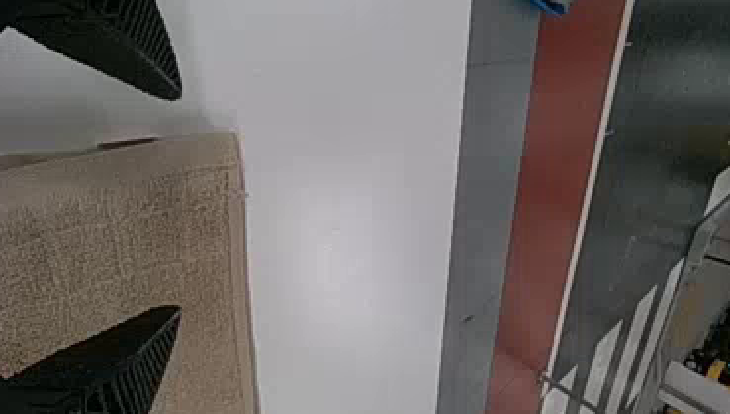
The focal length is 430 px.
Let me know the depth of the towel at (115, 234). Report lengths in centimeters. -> ~20.1 cm
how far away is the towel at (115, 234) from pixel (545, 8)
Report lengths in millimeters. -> ~1877 mm
